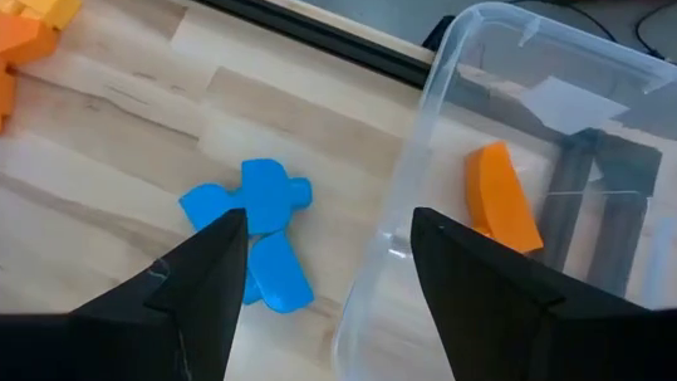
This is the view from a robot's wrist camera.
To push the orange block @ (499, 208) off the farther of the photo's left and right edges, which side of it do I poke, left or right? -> Right.
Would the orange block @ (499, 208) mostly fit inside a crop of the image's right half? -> Yes.
